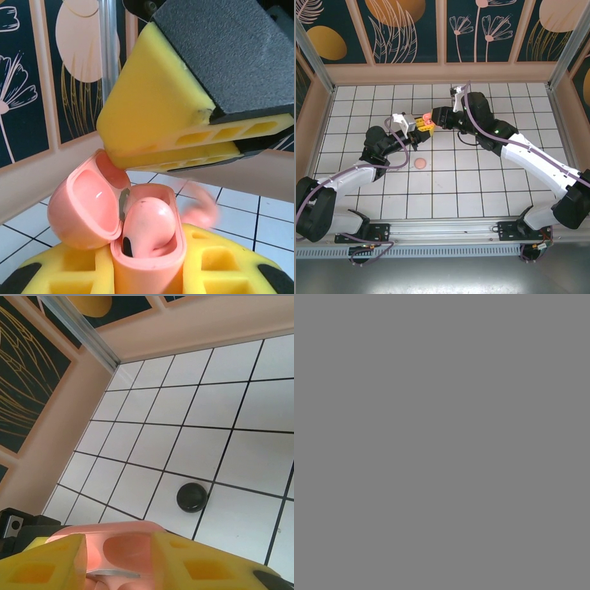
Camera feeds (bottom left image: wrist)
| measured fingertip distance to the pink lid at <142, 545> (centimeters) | 1.4 |
